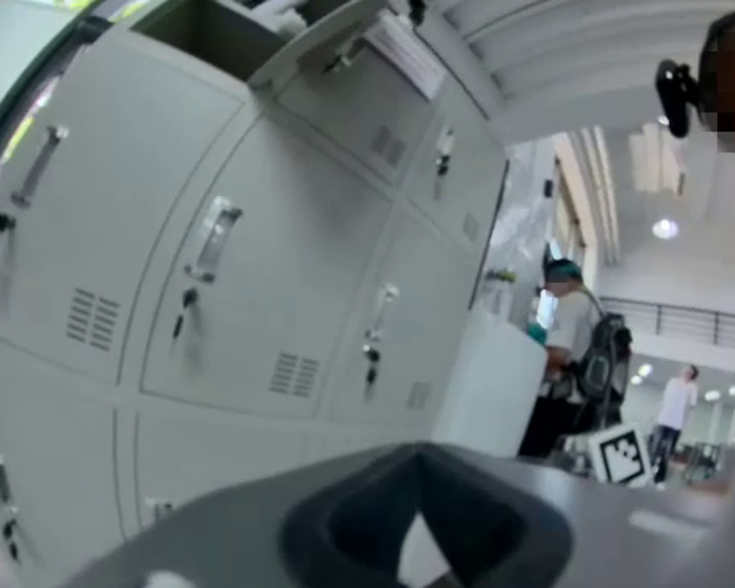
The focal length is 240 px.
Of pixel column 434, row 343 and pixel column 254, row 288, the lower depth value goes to pixel column 254, row 288.
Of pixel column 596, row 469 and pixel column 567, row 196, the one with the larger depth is pixel column 567, row 196.
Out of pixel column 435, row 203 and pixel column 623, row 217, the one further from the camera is pixel column 623, row 217.
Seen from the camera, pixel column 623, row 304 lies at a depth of 4.119 metres.
